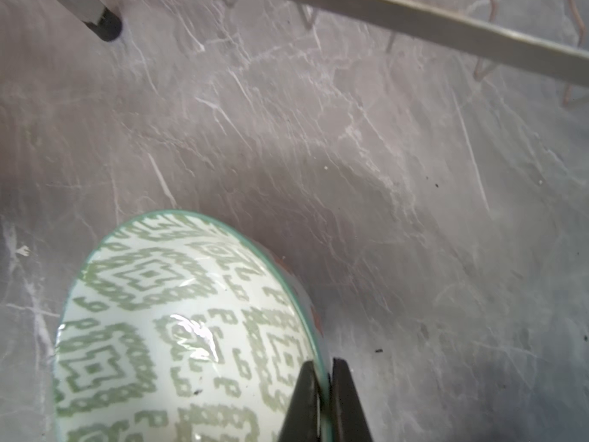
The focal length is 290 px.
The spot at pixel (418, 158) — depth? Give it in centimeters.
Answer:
Its depth is about 15.1 centimeters.
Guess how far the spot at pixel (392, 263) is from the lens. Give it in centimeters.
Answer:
About 15.2 centimeters.
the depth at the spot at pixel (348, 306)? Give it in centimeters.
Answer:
Maybe 15.5 centimeters.
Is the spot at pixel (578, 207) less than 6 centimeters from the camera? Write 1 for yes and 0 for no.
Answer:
0
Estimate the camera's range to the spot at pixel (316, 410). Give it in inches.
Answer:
Depth: 2.9 inches.
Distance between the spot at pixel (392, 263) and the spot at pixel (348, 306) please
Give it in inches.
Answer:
Around 1.3 inches.
